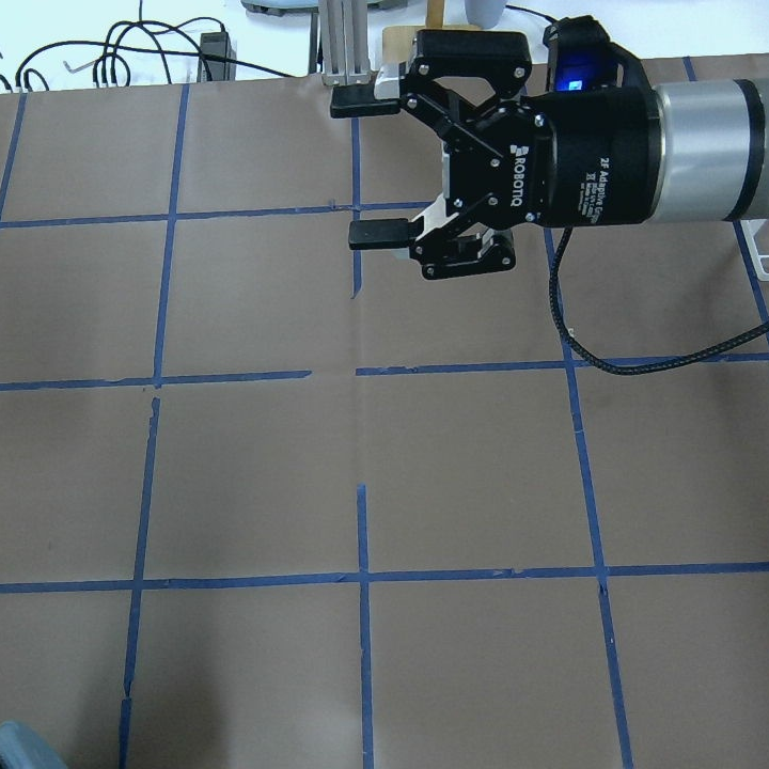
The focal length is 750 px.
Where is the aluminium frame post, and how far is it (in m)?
(344, 24), 0.973 m
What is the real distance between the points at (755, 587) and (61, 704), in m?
0.71
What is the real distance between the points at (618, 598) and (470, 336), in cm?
33.3
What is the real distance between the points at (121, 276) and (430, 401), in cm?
42.8
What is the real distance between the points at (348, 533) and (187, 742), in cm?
25.8
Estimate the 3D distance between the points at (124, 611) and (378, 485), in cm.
30.0
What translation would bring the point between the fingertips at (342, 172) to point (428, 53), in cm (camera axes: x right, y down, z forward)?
4.3, -3.9, -7.0
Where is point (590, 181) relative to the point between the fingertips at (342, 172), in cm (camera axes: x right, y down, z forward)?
13.1, 1.7, -4.5
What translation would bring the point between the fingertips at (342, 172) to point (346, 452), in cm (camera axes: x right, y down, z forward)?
0.4, 20.2, 40.5
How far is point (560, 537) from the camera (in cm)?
79.4
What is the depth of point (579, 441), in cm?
83.5
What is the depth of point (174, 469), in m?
0.84
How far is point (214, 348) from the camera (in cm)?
90.7
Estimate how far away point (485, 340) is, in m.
0.90
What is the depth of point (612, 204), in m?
0.40
